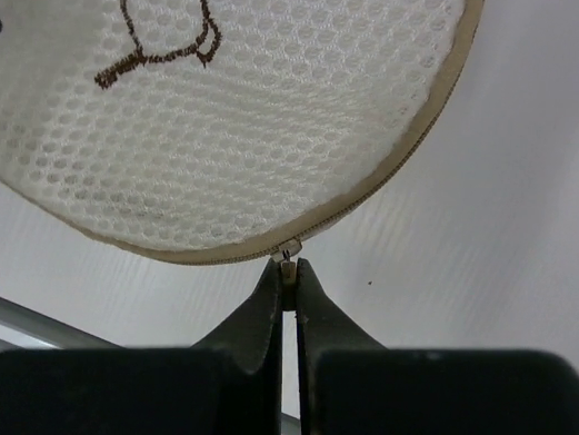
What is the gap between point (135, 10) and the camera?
105mm

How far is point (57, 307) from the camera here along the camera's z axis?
0.249 metres

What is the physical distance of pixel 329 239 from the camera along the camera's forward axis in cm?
23.3

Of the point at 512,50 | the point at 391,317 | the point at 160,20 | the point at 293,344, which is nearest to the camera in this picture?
the point at 293,344

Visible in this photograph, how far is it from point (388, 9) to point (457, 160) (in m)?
0.139

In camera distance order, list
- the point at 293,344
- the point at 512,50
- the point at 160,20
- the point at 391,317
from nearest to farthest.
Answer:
the point at 293,344 → the point at 160,20 → the point at 512,50 → the point at 391,317

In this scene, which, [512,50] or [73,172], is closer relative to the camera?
[73,172]

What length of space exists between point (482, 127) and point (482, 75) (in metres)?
0.026

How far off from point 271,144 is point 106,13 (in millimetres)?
52

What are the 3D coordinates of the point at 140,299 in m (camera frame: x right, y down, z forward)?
(-0.083, 0.046, 0.245)

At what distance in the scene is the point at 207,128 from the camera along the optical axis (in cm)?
11.5

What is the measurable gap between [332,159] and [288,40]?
0.031 meters

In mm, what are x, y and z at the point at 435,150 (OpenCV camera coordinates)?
(75, -34, 221)

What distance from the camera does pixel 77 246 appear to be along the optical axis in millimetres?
241

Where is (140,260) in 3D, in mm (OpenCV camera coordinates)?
(-82, 24, 241)

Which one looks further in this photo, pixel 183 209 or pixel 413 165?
pixel 413 165

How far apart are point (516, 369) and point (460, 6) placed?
9.1 cm

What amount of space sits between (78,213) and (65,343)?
0.529 feet

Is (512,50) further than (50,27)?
Yes

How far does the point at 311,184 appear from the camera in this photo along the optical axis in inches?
4.54

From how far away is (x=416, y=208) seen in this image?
22.8cm

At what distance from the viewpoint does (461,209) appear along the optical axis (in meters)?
0.226

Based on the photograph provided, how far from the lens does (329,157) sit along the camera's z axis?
113 millimetres
